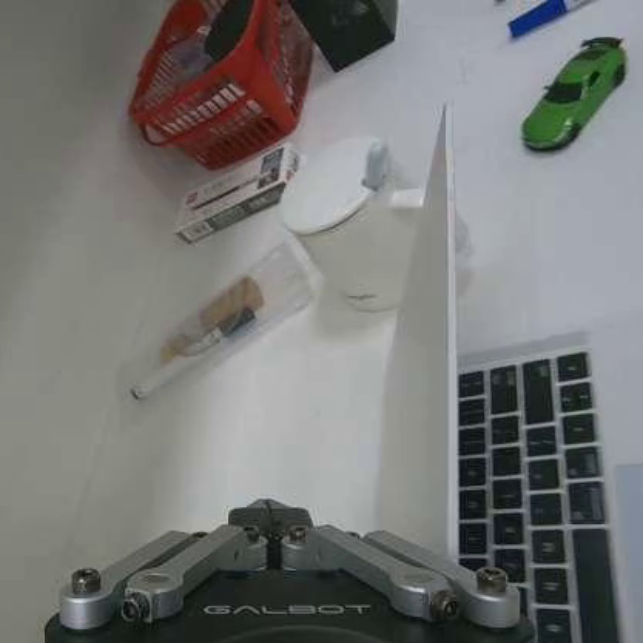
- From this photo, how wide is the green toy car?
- 3.9 centimetres.
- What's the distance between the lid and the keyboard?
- 21.3 centimetres.
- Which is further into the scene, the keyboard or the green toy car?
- The green toy car.
